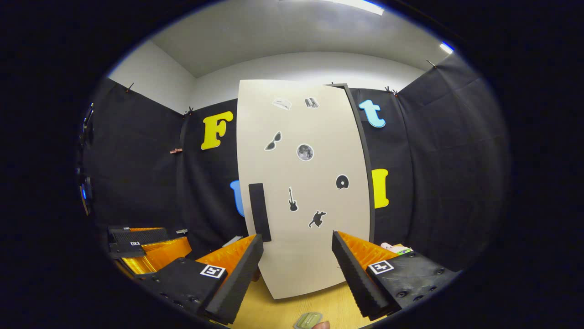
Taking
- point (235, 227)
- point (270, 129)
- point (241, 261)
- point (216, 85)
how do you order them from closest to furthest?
point (241, 261), point (270, 129), point (235, 227), point (216, 85)

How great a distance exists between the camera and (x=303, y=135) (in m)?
0.387

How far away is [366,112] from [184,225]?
161.5 centimetres

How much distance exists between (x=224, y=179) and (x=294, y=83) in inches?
26.96

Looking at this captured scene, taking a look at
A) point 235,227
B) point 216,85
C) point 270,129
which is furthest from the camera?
point 216,85

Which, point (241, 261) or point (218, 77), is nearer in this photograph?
point (241, 261)

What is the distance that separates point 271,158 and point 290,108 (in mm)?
174

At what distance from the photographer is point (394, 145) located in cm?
95.3

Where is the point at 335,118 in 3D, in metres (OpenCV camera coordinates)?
(0.131, -0.173, 0.415)

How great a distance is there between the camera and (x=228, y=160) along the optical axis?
0.804 meters

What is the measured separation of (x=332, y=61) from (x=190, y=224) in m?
1.971

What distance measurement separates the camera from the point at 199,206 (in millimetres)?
764

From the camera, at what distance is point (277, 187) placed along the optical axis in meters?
0.358

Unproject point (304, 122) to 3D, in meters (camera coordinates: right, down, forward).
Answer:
(0.032, -0.145, 0.392)

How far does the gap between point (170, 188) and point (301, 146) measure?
2.971 ft

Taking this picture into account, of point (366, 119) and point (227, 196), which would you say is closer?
point (227, 196)

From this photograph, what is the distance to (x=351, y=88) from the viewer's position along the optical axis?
0.992 metres

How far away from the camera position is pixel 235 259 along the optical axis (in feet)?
0.297

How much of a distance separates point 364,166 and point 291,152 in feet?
0.758

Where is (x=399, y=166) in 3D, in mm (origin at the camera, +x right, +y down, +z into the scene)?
(847, -13, 935)

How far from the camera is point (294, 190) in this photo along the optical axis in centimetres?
36.7

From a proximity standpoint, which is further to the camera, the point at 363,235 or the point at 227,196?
the point at 227,196

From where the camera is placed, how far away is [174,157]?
73.1cm
